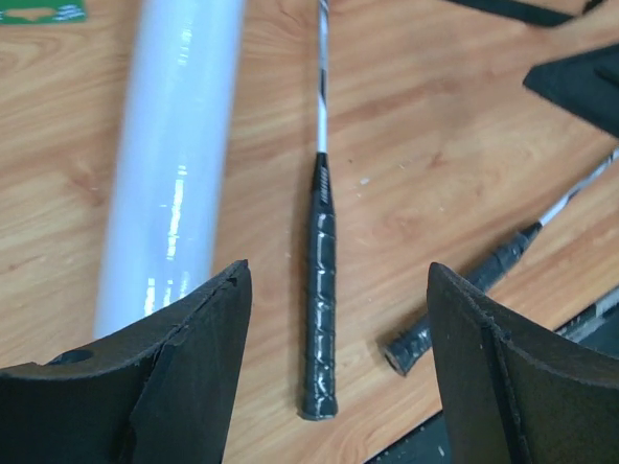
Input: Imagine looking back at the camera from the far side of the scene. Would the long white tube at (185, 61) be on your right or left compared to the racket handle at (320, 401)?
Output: right
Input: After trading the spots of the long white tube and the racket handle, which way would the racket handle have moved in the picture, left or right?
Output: left
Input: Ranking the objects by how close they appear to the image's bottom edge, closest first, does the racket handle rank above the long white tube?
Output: yes
